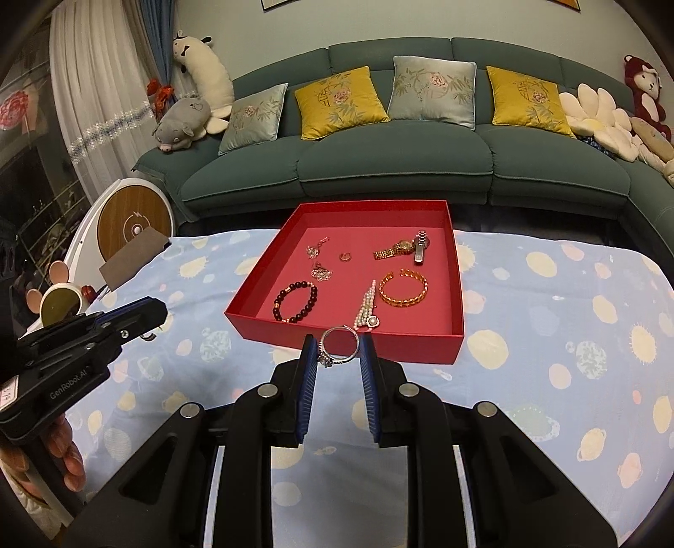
The photo places the silver watch seen at (x=421, y=246) at a depth of 33.8 centimeters.
Looking through the camera, the gold watch seen at (x=396, y=248) is about 35.3 centimeters away.
The surface at (x=403, y=458) appears at a camera distance of 16.7 centimeters.
Looking at the surface at (x=348, y=187) and the surface at (x=349, y=235), what sits nearer the lens is the surface at (x=349, y=235).
Looking through the camera, the surface at (x=272, y=251) is about 35.1 centimeters away.
Comparing how far the surface at (x=142, y=377) and the surface at (x=281, y=75) are from the camera, the farther is the surface at (x=281, y=75).
Relative to the camera, the surface at (x=215, y=155) sits at a depth of 131.1 centimeters.
